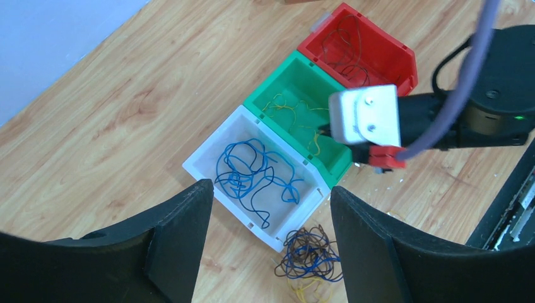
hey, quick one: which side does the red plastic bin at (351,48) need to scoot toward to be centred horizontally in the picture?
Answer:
left
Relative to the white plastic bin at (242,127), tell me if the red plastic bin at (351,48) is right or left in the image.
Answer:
right
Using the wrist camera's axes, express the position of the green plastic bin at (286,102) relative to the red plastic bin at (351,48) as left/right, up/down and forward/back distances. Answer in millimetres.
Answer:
116 mm to the left, 98 mm down, 9 mm back
